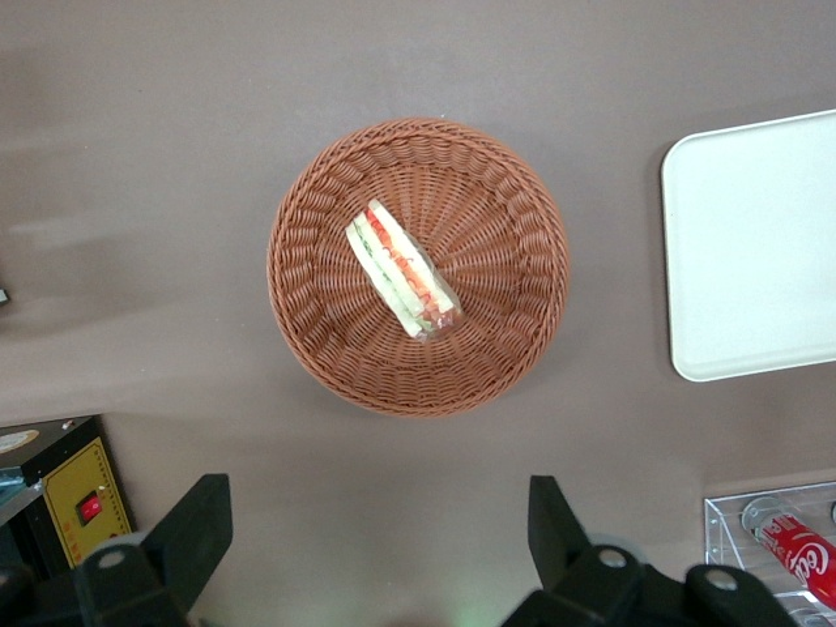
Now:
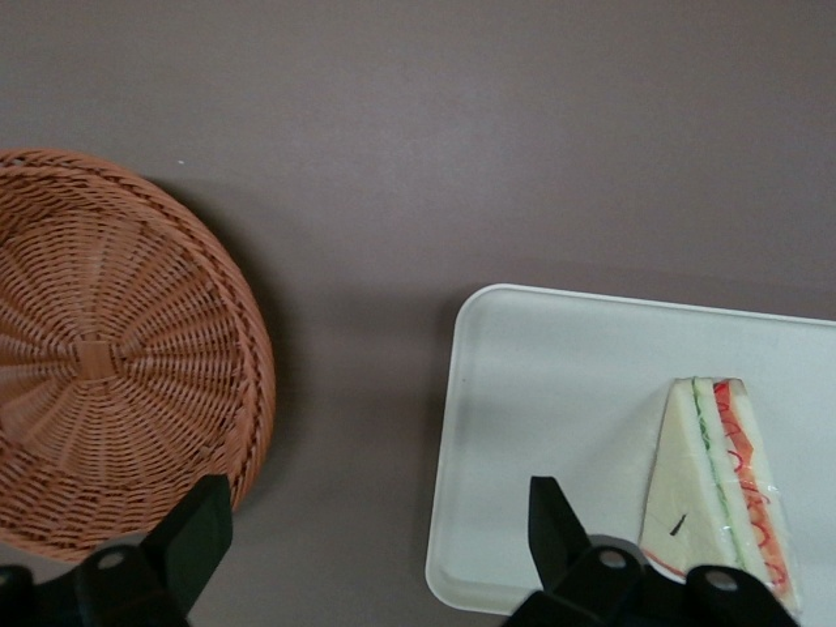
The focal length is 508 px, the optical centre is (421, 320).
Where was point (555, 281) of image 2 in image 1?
[723, 124]
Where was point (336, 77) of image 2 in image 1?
[542, 23]
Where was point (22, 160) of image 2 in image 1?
[371, 133]
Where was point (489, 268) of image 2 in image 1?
[674, 128]
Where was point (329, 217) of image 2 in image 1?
[556, 124]
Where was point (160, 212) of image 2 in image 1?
[473, 141]
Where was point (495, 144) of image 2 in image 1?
[662, 38]
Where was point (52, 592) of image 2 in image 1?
on the gripper
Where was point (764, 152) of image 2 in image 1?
out of view
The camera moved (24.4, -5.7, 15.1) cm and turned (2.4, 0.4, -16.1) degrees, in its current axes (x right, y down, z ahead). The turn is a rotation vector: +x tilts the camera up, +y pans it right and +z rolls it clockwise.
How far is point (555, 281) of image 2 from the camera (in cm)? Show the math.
In image 1: (723, 124)
Lens distortion: small
Without the rotation = (723, 124) rotated by (-2.4, -0.4, 16.1) degrees = (754, 237)
Shift in x = 754 - 555 = 199 px
Pixels from centre = 754 - 421 = 333 px
Depth = (focal length * move right - pixels from centre * move ahead) / shift = (508 * 24.4 - 333 * 15.1) / 199 = (12395.2 - 5028.3) / 199 = 7366.9 / 199 = 37.0 cm
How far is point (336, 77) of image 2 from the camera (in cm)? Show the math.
In image 1: (542, 23)
Lens distortion: small
Without the rotation = (542, 23) rotated by (-2.4, -0.4, 16.1) degrees = (609, 94)
Shift in x = 609 - 336 = 273 px
Pixels from centre = 609 - 421 = 188 px
Depth = (focal length * move right - pixels from centre * move ahead) / shift = (508 * 24.4 - 188 * 15.1) / 273 = (12395.2 - 2838.8) / 273 = 9556.4 / 273 = 35.0 cm
